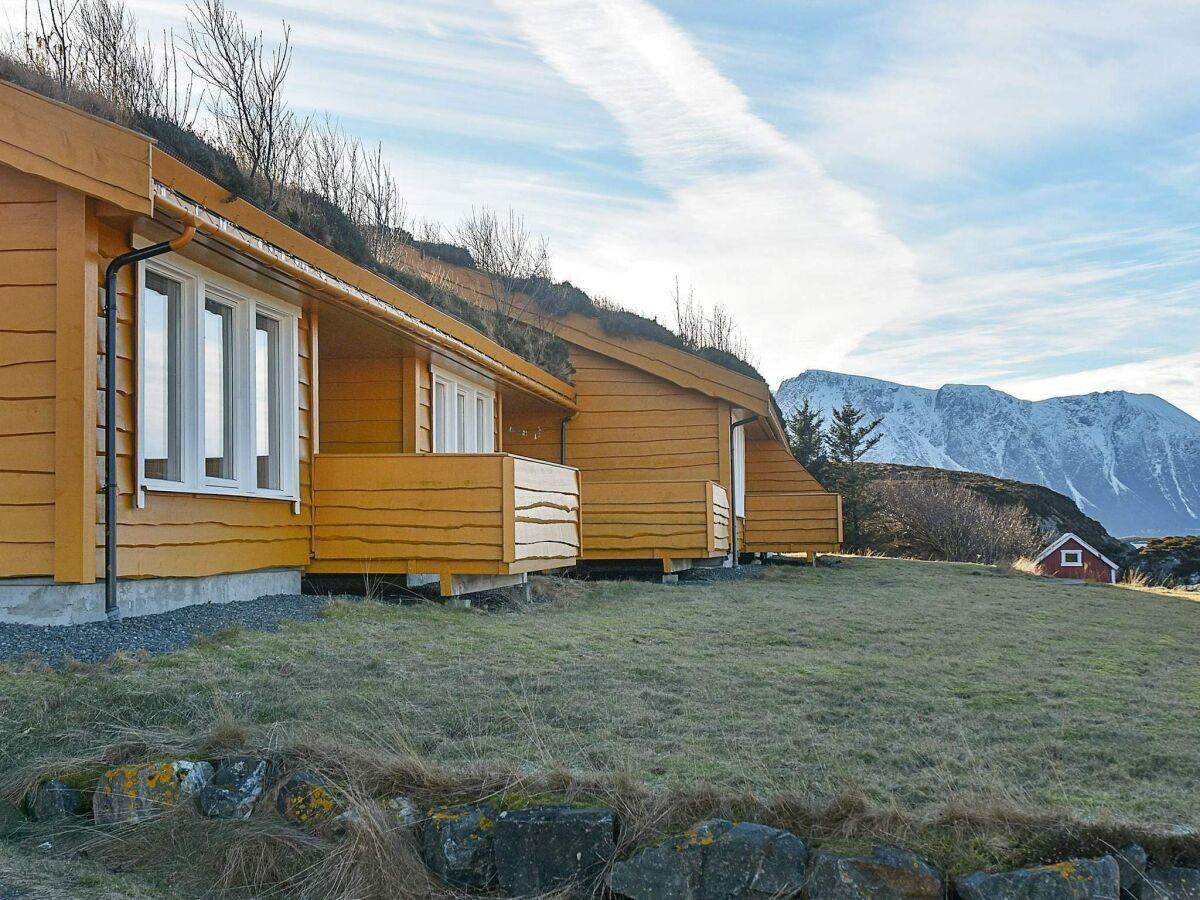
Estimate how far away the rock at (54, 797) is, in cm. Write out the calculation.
Edge pixels: (25, 801), (82, 801)
Real size ~ 22.7 cm
Apparent size = 82 - 25 = 57 px
Focal length ~ 1120 px
Distance from the camera = focal length * real size / apparent size = 1120 * 22.7 / 57 = 446.0 cm
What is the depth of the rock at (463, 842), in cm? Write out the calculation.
Edge pixels: (460, 804), (461, 889)
Real size ~ 30.4 cm
Apparent size = sqrt((461 - 460)**2 + (889 - 804)**2) = 85 px
Distance from the camera = focal length * real size / apparent size = 1120 * 30.4 / 85 = 400.6 cm
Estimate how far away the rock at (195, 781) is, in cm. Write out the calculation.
Edge pixels: (174, 771), (214, 771)
Real size ~ 15.8 cm
Apparent size = 214 - 174 = 40 px
Distance from the camera = focal length * real size / apparent size = 1120 * 15.8 / 40 = 442.4 cm
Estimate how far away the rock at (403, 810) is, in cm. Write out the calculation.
Edge pixels: (387, 798), (413, 826)
Real size ~ 14.2 cm
Apparent size = sqrt((413 - 387)**2 + (826 - 798)**2) = 38 px
Distance from the camera = focal length * real size / apparent size = 1120 * 14.2 / 38 = 418.5 cm
